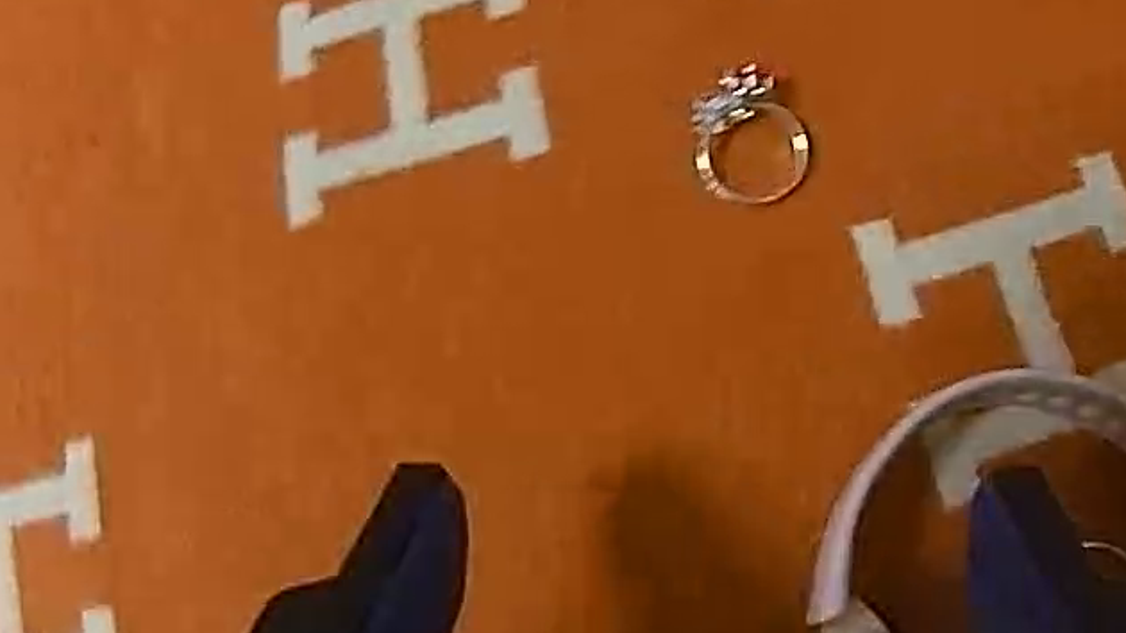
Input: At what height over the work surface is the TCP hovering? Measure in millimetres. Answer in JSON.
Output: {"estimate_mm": 23}
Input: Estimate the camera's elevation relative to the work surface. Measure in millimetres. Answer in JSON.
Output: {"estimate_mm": 157}
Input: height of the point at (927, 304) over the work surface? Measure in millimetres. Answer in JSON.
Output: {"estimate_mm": 0}
